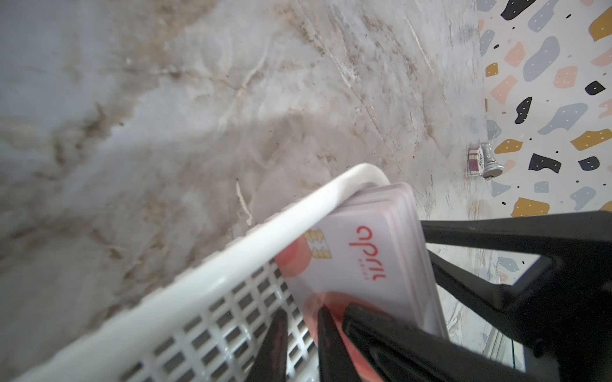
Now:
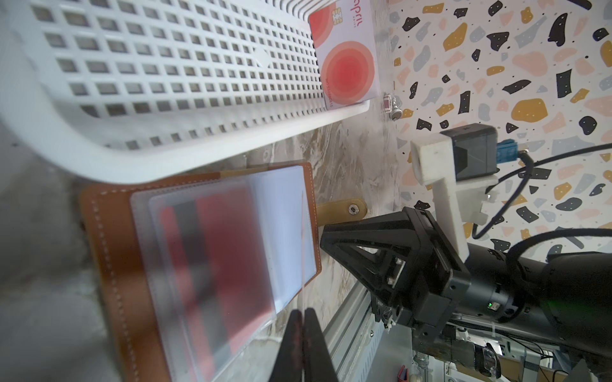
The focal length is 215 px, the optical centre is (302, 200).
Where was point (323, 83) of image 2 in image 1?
hidden
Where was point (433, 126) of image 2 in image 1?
[564, 166]
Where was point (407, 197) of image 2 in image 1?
[511, 267]
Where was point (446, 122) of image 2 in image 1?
[592, 160]
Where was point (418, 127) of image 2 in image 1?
[532, 167]
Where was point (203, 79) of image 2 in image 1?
out of view
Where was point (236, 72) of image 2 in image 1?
out of view
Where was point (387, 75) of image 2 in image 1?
[474, 110]
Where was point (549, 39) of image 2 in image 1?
out of view
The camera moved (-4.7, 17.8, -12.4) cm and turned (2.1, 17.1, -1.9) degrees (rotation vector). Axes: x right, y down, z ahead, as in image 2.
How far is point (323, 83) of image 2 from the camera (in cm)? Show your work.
In image 1: hidden, so can't triangulate
Depth by eye ≈ 23.3 cm
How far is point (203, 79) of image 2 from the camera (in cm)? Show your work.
In image 1: out of view, so can't triangulate
Depth by eye ≈ 11.8 cm
